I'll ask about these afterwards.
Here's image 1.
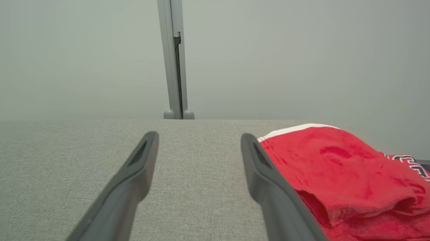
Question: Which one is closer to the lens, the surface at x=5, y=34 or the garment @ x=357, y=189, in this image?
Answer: The garment @ x=357, y=189 is closest.

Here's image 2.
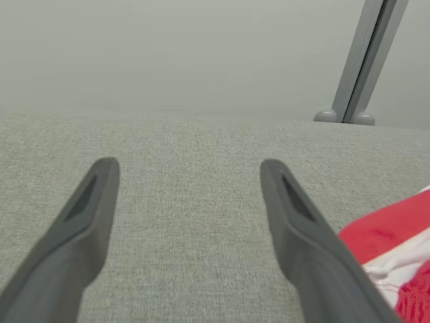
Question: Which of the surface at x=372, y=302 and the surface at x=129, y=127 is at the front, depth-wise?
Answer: It's the surface at x=372, y=302.

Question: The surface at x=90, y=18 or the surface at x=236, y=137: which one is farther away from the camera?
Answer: Looks like the surface at x=90, y=18.

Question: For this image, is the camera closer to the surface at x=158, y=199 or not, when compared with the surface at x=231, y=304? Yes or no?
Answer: No.

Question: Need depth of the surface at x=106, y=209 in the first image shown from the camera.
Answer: It's about 2.5 in away.

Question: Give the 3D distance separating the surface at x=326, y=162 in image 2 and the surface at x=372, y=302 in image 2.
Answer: Just about 9.6 in.

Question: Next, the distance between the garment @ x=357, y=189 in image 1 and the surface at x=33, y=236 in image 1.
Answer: Estimated: 13.3 in.

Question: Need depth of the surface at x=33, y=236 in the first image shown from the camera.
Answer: Around 8.0 in.

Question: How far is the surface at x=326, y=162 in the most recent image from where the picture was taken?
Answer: I'd estimate 11.8 in.

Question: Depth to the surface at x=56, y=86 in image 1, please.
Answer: Roughly 27.4 in.

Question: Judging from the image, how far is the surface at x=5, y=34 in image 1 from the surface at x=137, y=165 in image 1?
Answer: About 34.5 in apart.

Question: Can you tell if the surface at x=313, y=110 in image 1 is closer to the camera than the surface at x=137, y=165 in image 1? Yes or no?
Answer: No.

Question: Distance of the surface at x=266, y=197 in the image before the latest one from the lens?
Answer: The depth is 3.1 in.

